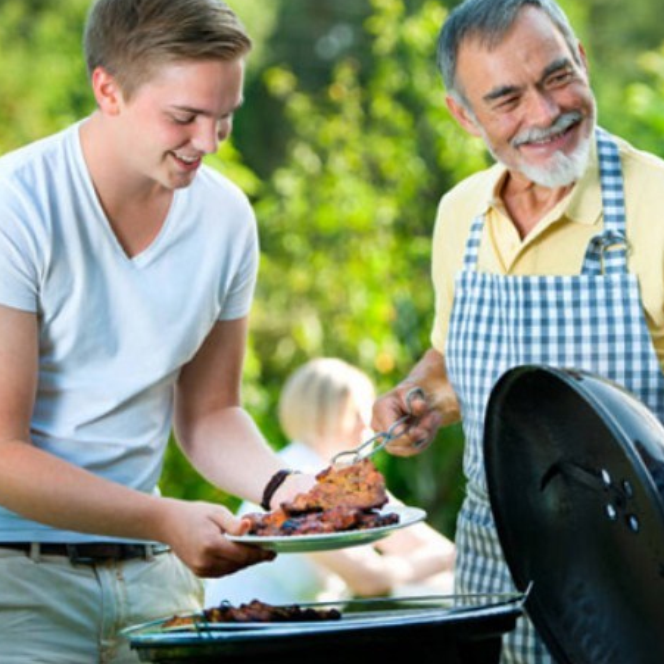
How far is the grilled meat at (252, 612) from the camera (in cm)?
237.9
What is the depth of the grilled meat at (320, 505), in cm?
255.1
